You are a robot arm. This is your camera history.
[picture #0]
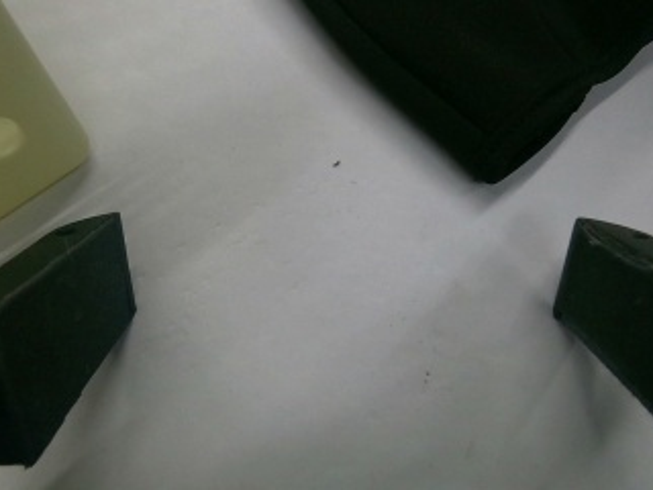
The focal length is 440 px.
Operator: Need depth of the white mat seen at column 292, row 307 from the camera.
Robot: The white mat seen at column 292, row 307 sits about 9.6cm away.
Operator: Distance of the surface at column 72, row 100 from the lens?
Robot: Approximately 11.5cm.
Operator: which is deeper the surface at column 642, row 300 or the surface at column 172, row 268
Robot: The surface at column 172, row 268.
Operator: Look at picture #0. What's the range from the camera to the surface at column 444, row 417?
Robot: Depth: 8.9cm.
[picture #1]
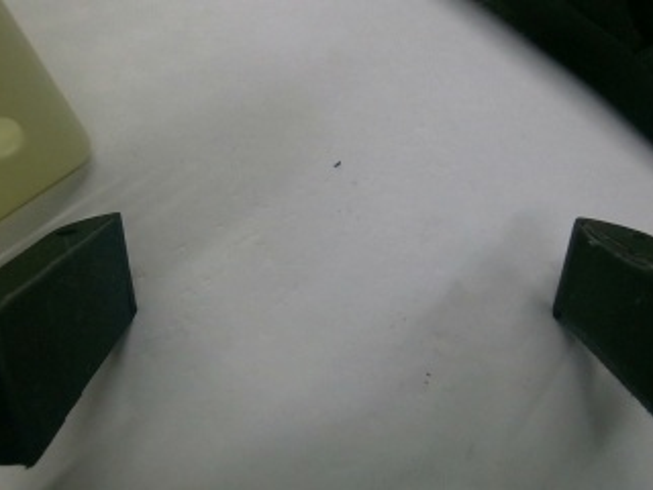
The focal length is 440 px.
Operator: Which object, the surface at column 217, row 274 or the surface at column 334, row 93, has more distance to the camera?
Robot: I'd go with the surface at column 334, row 93.
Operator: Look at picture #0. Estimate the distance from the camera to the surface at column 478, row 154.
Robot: Depth: 11.2cm.
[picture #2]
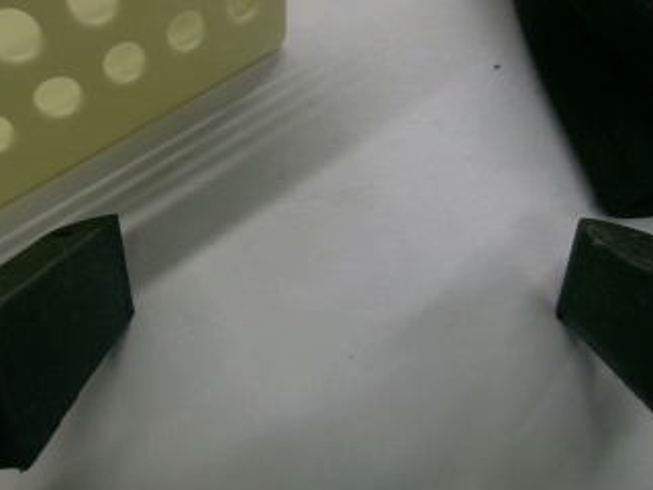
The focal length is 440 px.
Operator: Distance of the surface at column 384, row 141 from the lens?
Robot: Somewhere near 11.4cm.
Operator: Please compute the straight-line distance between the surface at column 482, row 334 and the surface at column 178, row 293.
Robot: About 6.7cm, straight-line.
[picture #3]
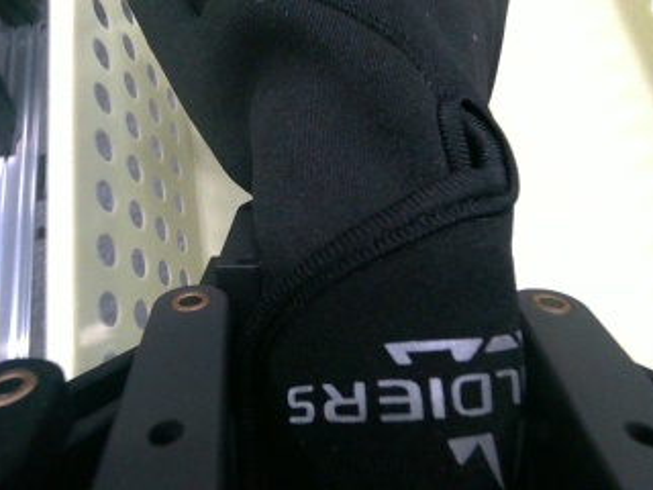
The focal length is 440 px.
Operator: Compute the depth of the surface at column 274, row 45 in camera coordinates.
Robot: I'd say 7.7cm.
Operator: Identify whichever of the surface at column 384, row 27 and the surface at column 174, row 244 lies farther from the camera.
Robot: The surface at column 174, row 244 is farther.
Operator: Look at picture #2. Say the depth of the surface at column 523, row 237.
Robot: It's roughly 10.5cm from the lens.
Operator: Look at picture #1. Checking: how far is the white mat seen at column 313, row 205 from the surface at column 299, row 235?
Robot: My estimate is 0.9cm.
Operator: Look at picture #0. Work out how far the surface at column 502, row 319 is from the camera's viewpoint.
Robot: The camera is 9.7cm from the surface at column 502, row 319.
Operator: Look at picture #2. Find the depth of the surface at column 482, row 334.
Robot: Maybe 9.5cm.
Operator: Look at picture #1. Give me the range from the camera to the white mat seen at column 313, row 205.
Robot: I'd estimate 10.6cm.
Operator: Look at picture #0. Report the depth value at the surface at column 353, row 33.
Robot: Close to 12.6cm.
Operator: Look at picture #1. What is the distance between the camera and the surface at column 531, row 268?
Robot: 10.3cm, roughly.
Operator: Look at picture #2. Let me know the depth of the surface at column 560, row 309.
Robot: It's 9.6cm away.
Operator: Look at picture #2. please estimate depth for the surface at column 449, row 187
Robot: It's about 11.0cm away.
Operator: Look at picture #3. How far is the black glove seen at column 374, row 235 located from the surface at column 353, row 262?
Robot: 0.5cm or so.
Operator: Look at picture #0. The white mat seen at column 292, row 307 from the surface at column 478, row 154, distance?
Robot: I get 6.0cm.
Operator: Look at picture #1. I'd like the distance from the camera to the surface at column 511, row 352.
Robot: About 9.5cm from the camera.
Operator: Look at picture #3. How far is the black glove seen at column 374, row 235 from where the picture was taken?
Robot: 6.6cm from the camera.
